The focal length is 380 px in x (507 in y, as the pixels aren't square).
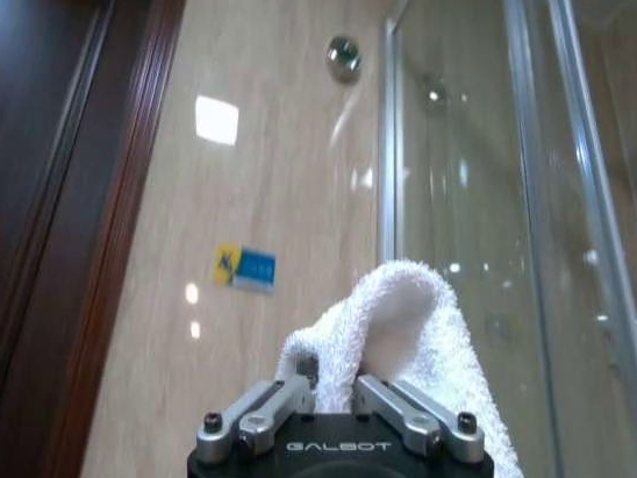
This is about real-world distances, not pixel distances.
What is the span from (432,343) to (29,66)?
0.991 metres

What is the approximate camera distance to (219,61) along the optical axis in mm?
860

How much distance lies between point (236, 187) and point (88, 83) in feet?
1.313

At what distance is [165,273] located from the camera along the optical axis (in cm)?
71.2

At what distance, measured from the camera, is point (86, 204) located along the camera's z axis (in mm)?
771

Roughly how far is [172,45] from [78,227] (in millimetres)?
354

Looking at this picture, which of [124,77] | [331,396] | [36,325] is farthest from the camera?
[124,77]

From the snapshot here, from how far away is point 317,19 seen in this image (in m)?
0.982

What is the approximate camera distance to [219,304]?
0.723 metres

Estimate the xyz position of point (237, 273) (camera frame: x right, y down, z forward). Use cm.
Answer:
(-16.0, 5.2, 74.3)

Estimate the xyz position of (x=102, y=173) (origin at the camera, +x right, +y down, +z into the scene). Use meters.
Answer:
(-0.460, -0.104, 0.791)

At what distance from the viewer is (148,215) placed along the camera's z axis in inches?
28.42

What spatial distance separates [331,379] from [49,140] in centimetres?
86.6

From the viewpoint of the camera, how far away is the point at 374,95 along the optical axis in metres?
0.970

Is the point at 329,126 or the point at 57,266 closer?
the point at 57,266

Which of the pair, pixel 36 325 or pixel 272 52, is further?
pixel 272 52

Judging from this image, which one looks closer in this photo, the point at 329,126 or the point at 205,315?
the point at 205,315

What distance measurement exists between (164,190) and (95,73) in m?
0.314

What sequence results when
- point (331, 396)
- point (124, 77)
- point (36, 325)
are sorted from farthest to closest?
point (124, 77)
point (36, 325)
point (331, 396)

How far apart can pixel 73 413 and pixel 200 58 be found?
0.591m

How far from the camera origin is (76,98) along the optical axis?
2.709 feet

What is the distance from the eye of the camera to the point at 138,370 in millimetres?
653

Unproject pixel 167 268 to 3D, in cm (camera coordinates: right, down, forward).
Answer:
(-28.9, 4.2, 71.5)
